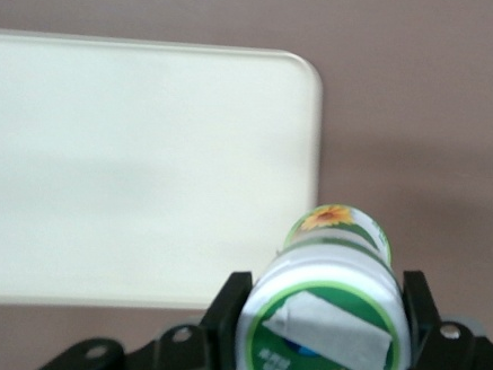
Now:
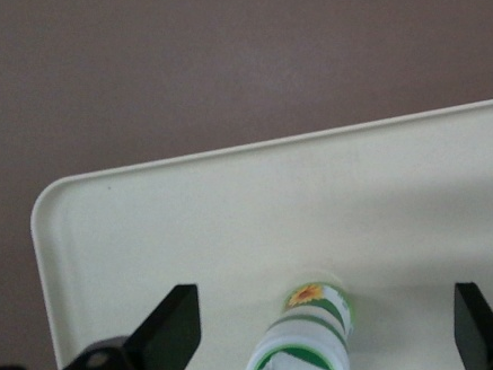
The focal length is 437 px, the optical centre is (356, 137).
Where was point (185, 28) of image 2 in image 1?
out of view
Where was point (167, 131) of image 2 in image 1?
[26, 15]
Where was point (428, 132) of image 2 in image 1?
[222, 64]
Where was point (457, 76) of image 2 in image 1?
[252, 29]
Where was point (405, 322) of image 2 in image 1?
[183, 190]
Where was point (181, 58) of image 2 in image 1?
out of view
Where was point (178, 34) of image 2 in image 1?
out of view
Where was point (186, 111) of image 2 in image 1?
[44, 4]
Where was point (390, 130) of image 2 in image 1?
[196, 56]
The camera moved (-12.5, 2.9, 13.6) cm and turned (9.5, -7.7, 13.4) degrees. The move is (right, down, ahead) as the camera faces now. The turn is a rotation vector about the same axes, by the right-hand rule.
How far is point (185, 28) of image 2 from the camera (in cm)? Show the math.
Same point in image 1: out of view, so can't triangulate
Estimated depth ~ 31.0 cm
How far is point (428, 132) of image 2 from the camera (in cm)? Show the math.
Same point in image 1: (222, 64)
Lens distortion: small
Corrected for the turn = (222, 64) rotated by (-9.5, 7.7, -13.4) degrees = (280, 163)
Disparity in x = 280 - 428 = -148 px
Pixels from centre = 280 - 356 = -76 px
Depth = (focal length * move right - pixels from centre * move ahead) / disparity = (437 * (-12.5) - (-76) * 13.6) / (-148) = (-5462.5 - (-1033.6)) / (-148) = -4428.9 / (-148) = 29.9 cm
